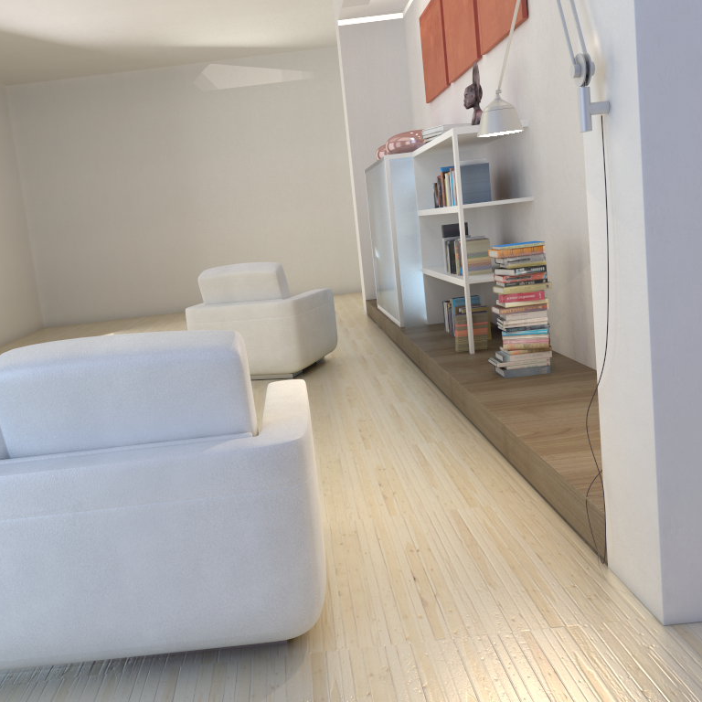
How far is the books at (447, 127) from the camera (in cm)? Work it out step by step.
Endpoints: (423, 134), (469, 123)
Physical size ≈ 36.1 cm
Size in the image = √((469 - 423)² + (134 - 123)²) = 47 px
Focal length ≈ 810 px
Distance = focal length · physical size / size in the image = 810 · 36.1 / 47 = 622.1 cm
